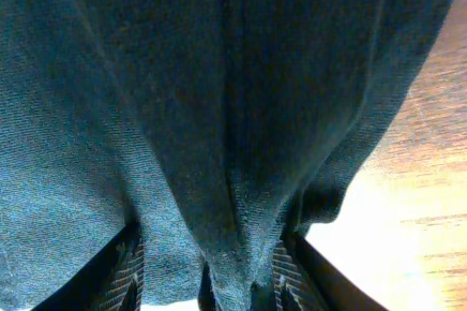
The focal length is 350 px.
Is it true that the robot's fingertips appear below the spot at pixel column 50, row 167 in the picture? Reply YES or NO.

YES.

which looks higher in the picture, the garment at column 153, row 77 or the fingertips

The garment at column 153, row 77.

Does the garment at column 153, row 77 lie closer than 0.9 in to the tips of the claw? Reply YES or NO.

NO.

